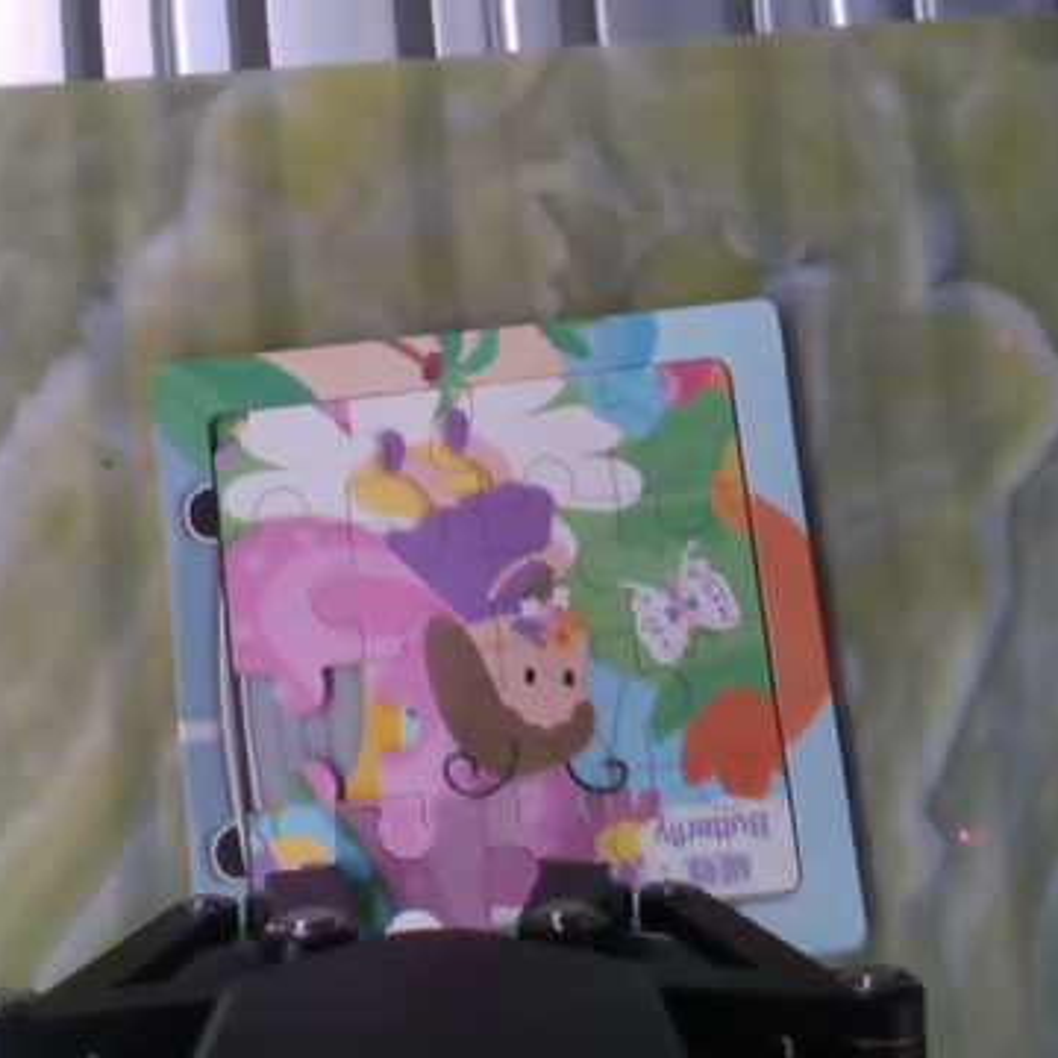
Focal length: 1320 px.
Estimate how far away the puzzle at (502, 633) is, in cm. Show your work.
Actual size ≈ 12.6 cm
Edge pixels: (216, 672), (770, 598)
Size in pixels = sqrt((770 - 216)^2 + (672 - 598)^2) = 559 px
Depth = focal length * actual size / size in pixels = 1320 * 12.6 / 559 = 29.8 cm
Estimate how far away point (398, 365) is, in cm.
30.6
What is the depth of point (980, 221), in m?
0.315
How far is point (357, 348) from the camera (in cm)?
30.7
